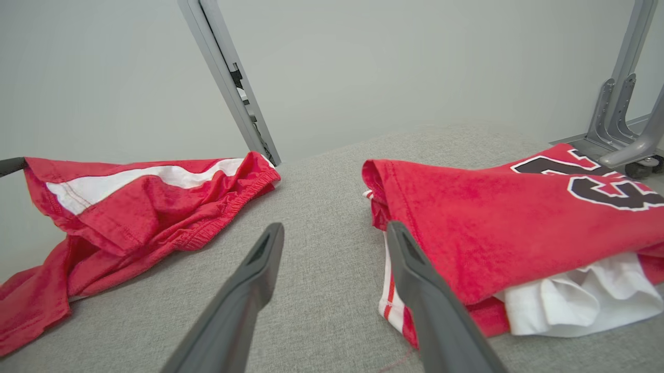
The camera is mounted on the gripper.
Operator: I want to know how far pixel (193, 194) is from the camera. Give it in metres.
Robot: 0.290 m
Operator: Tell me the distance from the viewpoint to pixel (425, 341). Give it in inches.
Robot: 2.7 in
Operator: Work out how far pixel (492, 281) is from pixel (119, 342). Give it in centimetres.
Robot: 27.0 cm
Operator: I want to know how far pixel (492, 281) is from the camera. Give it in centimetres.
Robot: 13.8 cm
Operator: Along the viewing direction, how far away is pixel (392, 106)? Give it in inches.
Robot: 26.2 in
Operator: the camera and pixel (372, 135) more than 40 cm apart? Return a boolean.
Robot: true
